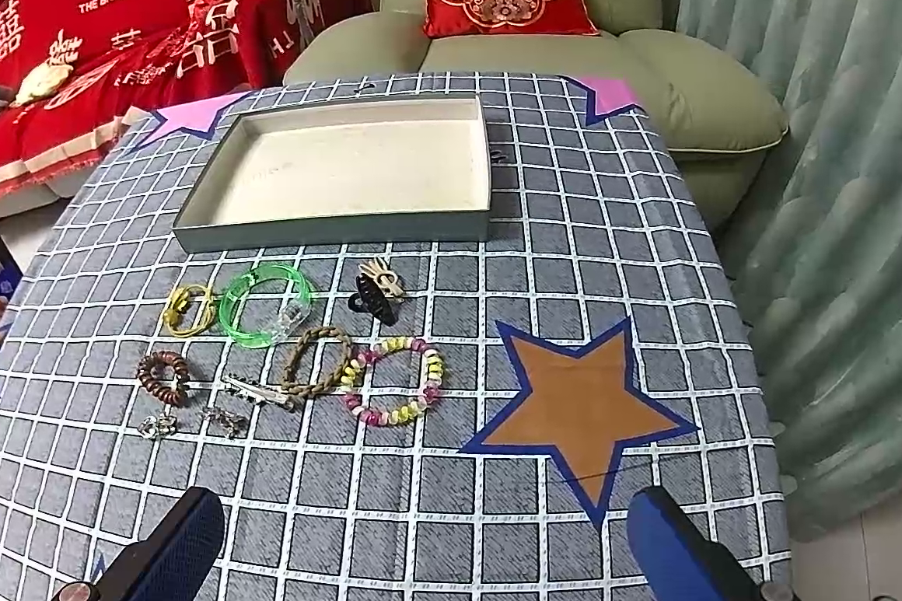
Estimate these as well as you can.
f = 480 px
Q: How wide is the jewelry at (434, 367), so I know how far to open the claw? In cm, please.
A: ~6.9 cm
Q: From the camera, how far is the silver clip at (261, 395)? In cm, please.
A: ~32.9 cm
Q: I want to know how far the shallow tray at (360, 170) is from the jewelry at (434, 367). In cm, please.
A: ~24.6 cm
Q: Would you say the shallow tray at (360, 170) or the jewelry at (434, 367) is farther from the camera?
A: the shallow tray
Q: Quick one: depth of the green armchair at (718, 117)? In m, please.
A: ~0.666 m
